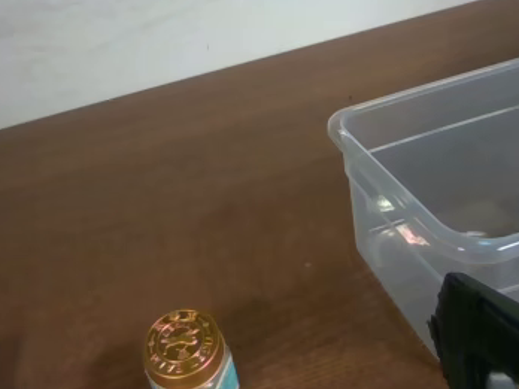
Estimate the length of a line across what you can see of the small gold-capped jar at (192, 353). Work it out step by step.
Real span ≈ 4.1 cm
Edges: (143, 353), (230, 353)
Span in the image = 230 - 143 = 87 px
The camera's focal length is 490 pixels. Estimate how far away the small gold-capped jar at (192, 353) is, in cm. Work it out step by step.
Distance = focal length × real span / span in the image = 490 × 4.1 / 87 = 23.1 cm
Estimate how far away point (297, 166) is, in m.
0.423
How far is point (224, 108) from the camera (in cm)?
54.5
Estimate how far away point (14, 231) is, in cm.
41.8
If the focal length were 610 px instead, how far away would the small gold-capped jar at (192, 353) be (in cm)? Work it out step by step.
Distance = focal length × real span / span in the image = 610 × 4.1 / 87 = 28.7 cm
